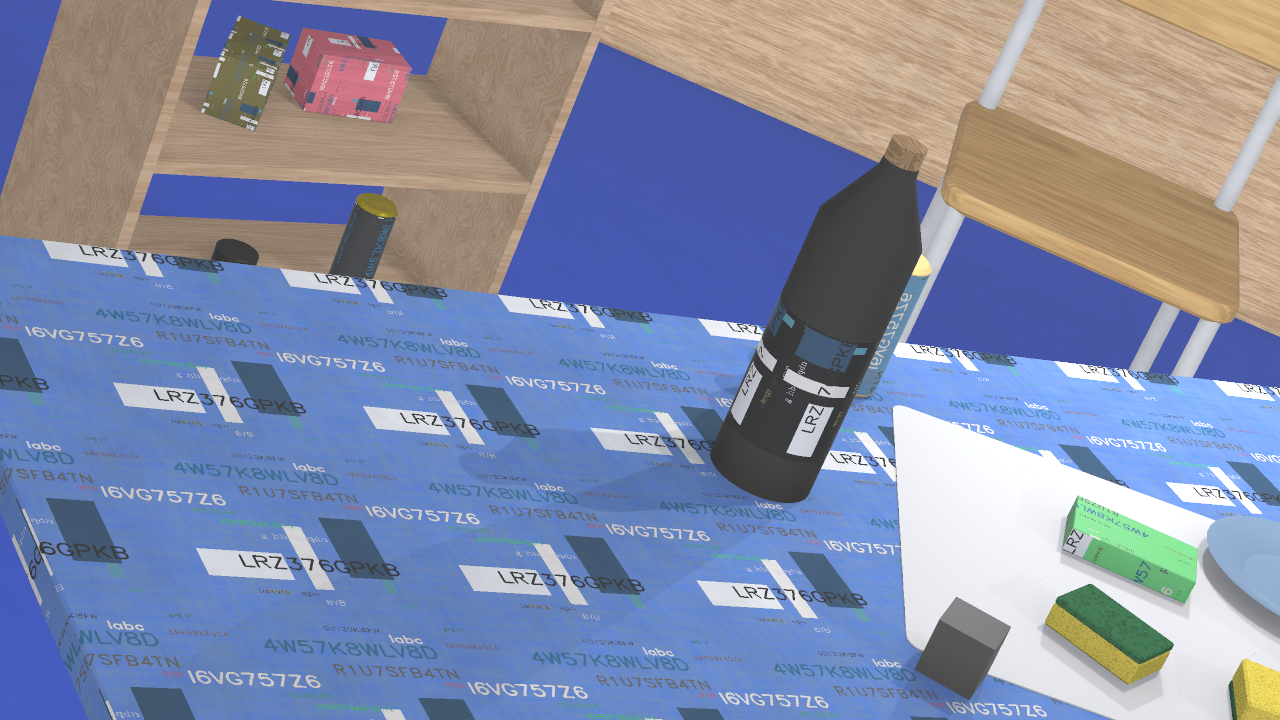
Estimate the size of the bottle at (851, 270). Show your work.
Real size ~ 31.8 cm
Endpoints: (749, 492), (913, 138)
Apparent size = sqrt((913 - 749)**2 + (492 - 138)**2) = 390 px
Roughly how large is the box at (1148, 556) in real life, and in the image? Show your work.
Real size ~ 11.8 cm
Endpoints: (1067, 521), (1195, 577)
Apparent size = sqrt((1195 - 1067)**2 + (577 - 521)**2) = 140 px
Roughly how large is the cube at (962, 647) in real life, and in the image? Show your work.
Real size ~ 6.4 cm
Endpoints: (942, 684), (982, 611)
Apparent size = sqrt((982 - 942)**2 + (684 - 611)**2) = 83 px
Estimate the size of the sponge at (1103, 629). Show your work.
Real size ~ 9.7 cm
Endpoints: (1058, 597), (1158, 669)
Apparent size = sqrt((1158 - 1058)**2 + (669 - 597)**2) = 123 px
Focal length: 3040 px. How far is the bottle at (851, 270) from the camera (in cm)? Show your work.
Distance = focal length * real size / apparent size = 3040 * 31.8 / 390 = 247.9 cm
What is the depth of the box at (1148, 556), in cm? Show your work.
Distance = focal length * real size / apparent size = 3040 * 11.8 / 140 = 256.2 cm
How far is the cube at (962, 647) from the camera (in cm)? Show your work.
Distance = focal length * real size / apparent size = 3040 * 6.4 / 83 = 234.4 cm
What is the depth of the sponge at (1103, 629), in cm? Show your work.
Distance = focal length * real size / apparent size = 3040 * 9.7 / 123 = 239.7 cm
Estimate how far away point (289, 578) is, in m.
2.088
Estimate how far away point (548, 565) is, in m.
2.233
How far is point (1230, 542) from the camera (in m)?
2.680
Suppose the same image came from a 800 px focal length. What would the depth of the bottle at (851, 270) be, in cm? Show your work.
Distance = focal length * real size / apparent size = 800 * 31.8 / 390 = 65.2 cm
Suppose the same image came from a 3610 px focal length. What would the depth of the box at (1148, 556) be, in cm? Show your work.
Distance = focal length * real size / apparent size = 3610 * 11.8 / 140 = 304.3 cm
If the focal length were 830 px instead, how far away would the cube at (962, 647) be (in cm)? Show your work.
Distance = focal length * real size / apparent size = 830 * 6.4 / 83 = 64.0 cm
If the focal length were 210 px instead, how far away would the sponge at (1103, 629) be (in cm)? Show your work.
Distance = focal length * real size / apparent size = 210 * 9.7 / 123 = 16.6 cm
